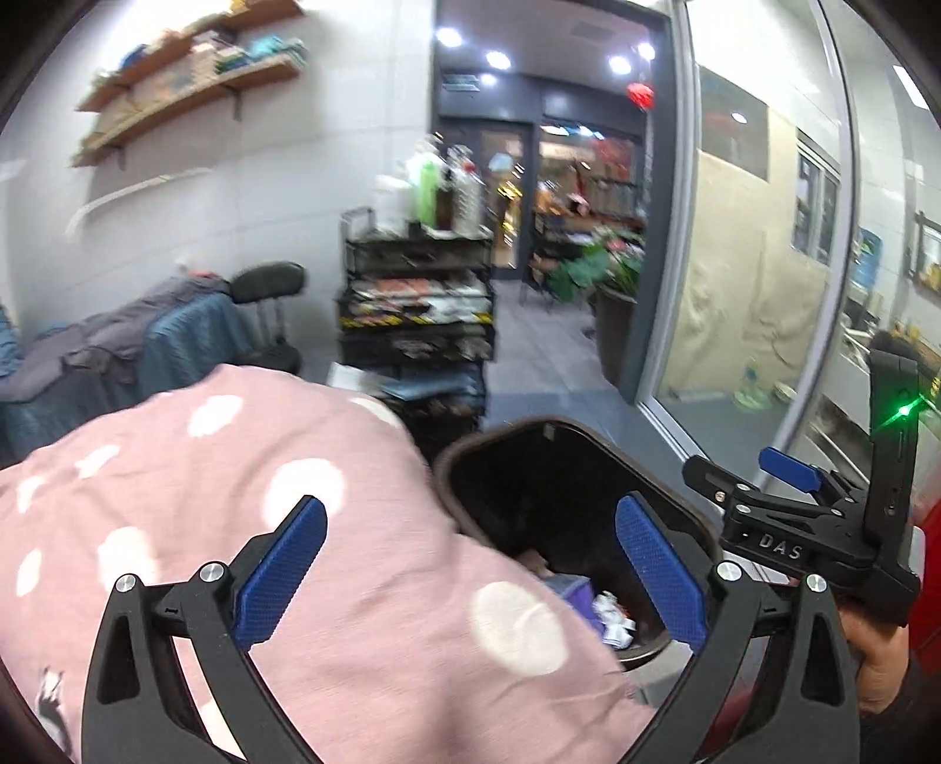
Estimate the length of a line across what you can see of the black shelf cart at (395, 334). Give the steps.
True size ≈ 32.6 cm
Edge pixels: (340, 331), (495, 341)
Size in the image = √((495 - 340)² + (341 - 331)²) = 155 px
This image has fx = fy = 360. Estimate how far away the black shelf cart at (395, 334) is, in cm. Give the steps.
Depth = focal length × true size / size in the image = 360 × 32.6 / 155 = 75.7 cm
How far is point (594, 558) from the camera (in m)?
0.46
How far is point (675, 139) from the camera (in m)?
1.04
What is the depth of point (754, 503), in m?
0.12
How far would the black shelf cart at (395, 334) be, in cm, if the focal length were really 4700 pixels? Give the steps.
Depth = focal length × true size / size in the image = 4700 × 32.6 / 155 = 988.5 cm
